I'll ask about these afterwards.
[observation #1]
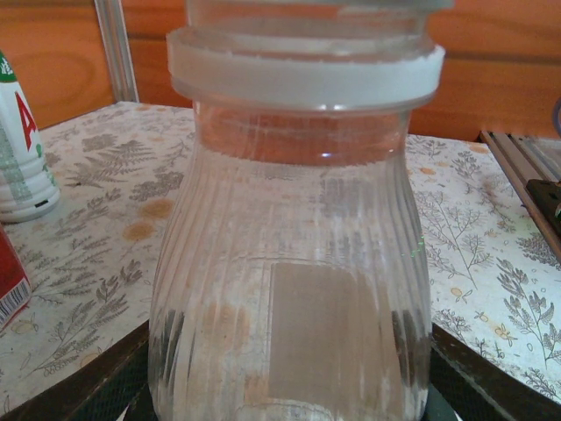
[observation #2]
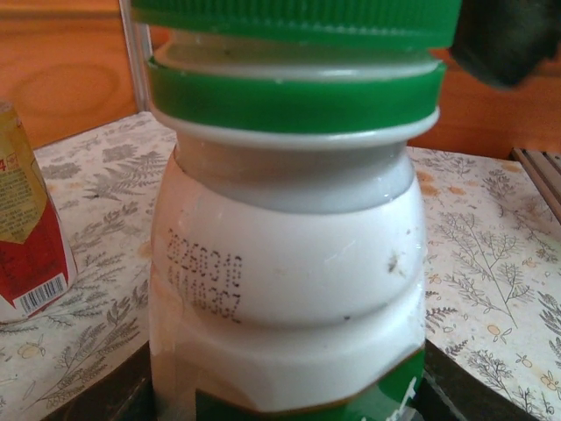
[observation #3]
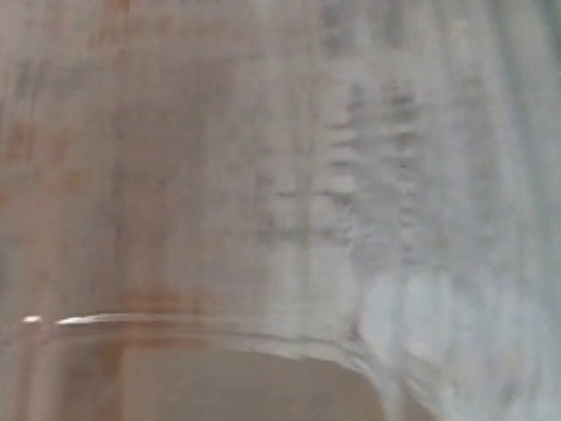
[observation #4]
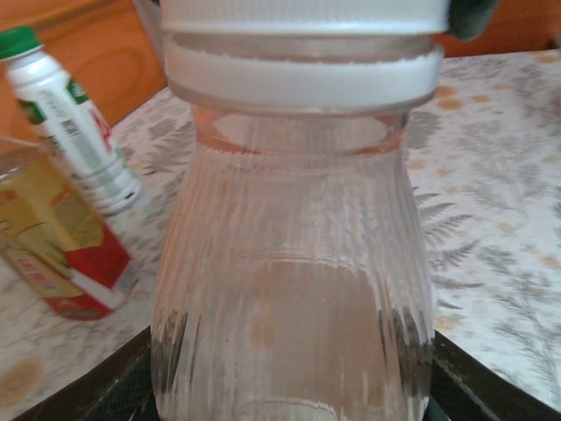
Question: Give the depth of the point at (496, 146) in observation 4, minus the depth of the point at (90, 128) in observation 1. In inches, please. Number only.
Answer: -8.4

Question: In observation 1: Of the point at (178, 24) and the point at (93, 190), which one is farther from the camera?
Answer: point at (178, 24)

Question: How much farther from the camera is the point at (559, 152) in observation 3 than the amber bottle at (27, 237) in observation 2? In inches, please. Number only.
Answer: 1.9

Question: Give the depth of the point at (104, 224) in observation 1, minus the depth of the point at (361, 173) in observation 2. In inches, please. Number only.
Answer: 11.0

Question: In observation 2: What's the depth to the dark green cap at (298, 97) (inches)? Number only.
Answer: 1.8

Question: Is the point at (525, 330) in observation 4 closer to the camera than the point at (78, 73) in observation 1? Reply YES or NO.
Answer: YES

